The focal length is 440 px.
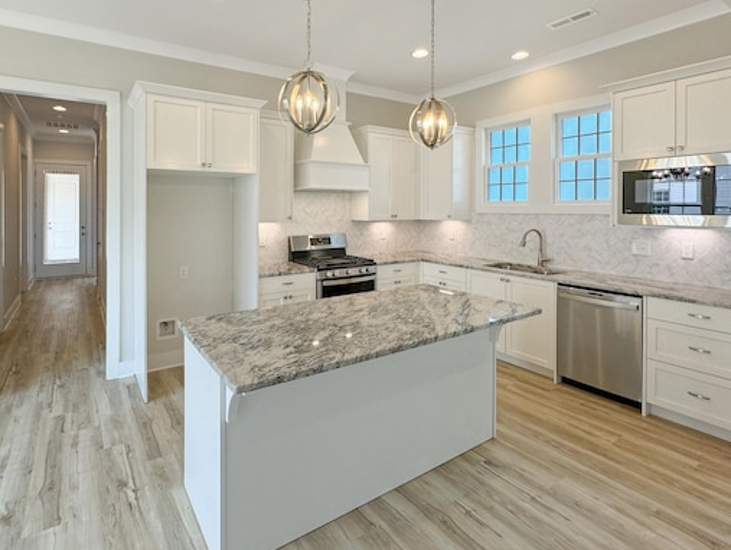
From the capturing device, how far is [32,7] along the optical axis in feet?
10.1

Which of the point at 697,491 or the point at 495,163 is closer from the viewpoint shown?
the point at 697,491

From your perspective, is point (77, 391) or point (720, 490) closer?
point (720, 490)

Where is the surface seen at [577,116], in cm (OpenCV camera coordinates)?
(204, -154, 444)

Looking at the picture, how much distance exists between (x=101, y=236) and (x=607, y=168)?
21.4 ft

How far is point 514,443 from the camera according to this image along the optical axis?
9.83ft

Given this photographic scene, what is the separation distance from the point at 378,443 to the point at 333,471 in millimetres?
293

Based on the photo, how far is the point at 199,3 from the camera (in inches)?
122

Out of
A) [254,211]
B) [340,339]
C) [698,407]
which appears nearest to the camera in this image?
[340,339]

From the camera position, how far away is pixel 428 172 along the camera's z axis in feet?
17.5

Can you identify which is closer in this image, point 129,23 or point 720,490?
point 720,490

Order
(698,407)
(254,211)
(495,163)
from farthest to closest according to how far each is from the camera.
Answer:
(495,163), (254,211), (698,407)

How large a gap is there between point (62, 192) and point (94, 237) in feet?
3.68

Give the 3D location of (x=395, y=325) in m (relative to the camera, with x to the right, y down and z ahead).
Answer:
(0.14, 0.25, 2.24)

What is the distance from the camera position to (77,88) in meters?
3.41

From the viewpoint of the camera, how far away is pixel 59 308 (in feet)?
21.2

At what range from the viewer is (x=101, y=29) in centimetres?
345

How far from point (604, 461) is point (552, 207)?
8.16 ft

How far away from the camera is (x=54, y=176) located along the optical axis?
890 cm

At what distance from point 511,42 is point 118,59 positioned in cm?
345

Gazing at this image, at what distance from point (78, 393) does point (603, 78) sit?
5277 mm

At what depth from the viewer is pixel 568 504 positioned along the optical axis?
7.90ft

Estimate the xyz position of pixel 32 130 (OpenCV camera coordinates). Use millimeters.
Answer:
(-6196, -2680, 7739)
